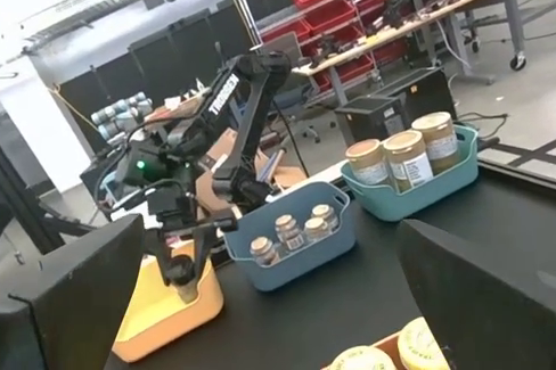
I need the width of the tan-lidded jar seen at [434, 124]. Around 4.9 centimetres.
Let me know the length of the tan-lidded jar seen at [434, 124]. Around 9.3 centimetres.
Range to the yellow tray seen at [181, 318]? Around 55.0 centimetres.
